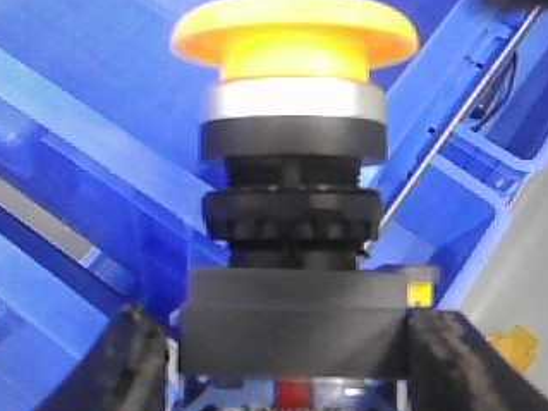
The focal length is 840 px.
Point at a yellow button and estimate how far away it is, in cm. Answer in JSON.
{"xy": [268, 33], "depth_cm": 12.0}
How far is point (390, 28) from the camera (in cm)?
11.9
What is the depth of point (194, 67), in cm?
51.1
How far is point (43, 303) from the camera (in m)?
0.26
